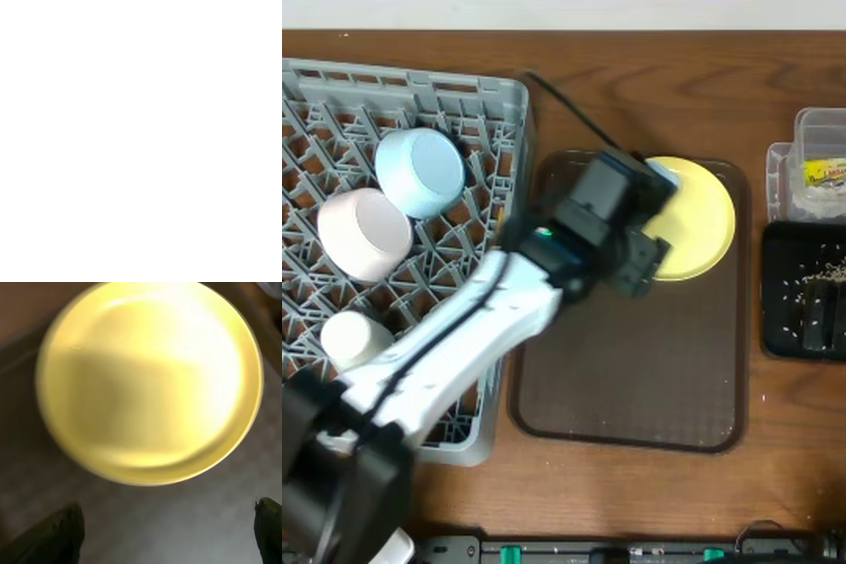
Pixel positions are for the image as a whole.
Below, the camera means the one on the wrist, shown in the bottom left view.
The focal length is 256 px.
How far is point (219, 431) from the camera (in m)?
0.224
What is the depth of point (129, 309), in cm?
22.7
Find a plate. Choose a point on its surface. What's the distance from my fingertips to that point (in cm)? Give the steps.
Where the fingertips would meet: pixel (162, 513), depth ≈ 9.5 cm
Plate: pixel (148, 379), depth ≈ 22.8 cm
Forward = object depth − fingertip depth = 22.8 − 9.5 = 13.3 cm
Right of the fingertips ≈ -1.4 cm
Down from the fingertips ≈ -7.3 cm
Total distance = √(forward² + right² + down²) = √(13.3² + (-1.4)² + (-7.3)²) = 15.2 cm
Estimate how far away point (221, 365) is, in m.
0.230
